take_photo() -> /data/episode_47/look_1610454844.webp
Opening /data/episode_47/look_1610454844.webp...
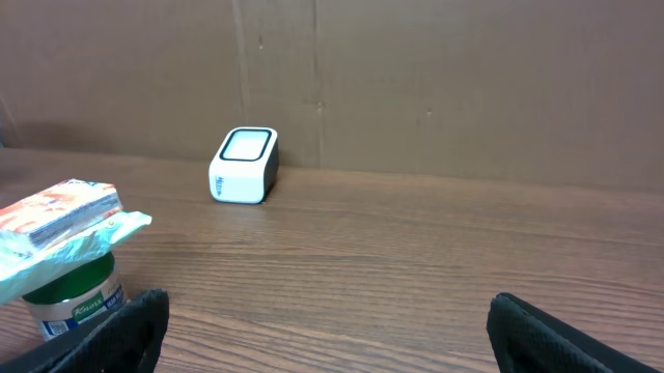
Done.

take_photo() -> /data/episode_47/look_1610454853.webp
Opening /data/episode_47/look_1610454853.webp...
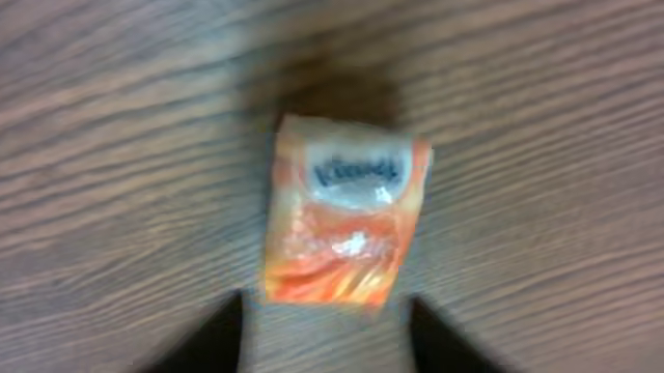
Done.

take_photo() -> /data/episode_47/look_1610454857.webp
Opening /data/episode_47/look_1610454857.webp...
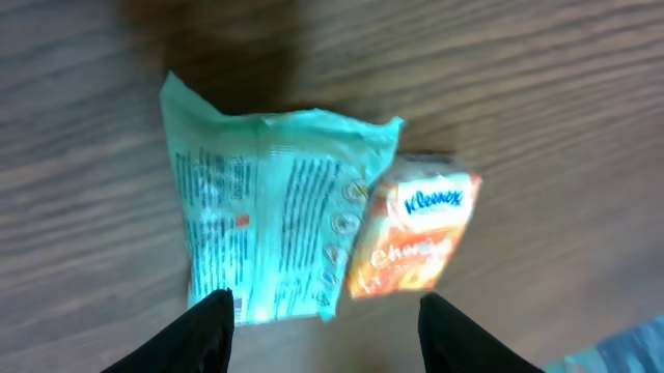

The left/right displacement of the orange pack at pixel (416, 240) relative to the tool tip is 4.1 centimeters to the right.
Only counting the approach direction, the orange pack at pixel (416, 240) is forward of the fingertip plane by 6.1 centimeters.
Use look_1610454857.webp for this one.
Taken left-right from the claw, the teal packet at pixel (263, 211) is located 2.4 centimeters to the left.
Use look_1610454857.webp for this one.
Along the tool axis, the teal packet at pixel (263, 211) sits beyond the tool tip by 3.7 centimeters.
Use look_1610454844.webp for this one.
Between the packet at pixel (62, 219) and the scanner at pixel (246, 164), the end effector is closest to the packet.
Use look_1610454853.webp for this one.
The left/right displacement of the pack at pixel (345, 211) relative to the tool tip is 0.5 centimeters to the right.
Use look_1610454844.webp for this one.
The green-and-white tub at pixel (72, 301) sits 27.4 centimeters from the gripper's fingertips.
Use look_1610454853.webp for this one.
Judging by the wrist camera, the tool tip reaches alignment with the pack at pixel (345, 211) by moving up.
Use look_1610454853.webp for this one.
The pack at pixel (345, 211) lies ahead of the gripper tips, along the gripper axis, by 1.8 centimeters.
